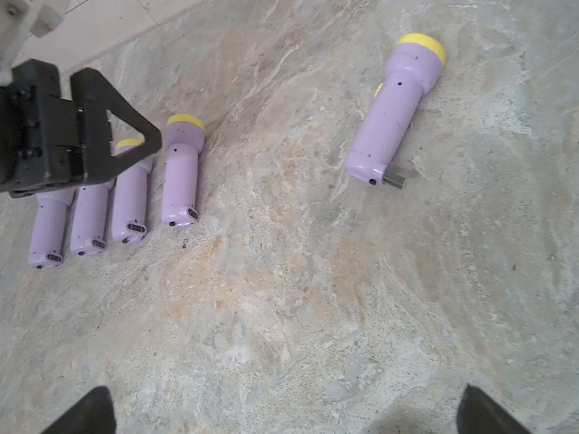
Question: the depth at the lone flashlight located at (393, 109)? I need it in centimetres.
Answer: It's 29.8 centimetres away.

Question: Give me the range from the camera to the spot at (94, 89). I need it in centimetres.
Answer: Around 23.4 centimetres.

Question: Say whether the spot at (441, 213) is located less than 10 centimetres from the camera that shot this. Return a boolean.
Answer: False

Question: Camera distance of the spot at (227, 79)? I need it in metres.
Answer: That's 0.468 metres.

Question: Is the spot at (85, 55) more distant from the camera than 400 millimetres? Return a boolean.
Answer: True

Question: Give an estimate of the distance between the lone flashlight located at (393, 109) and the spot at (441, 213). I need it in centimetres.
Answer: I get 9.0 centimetres.

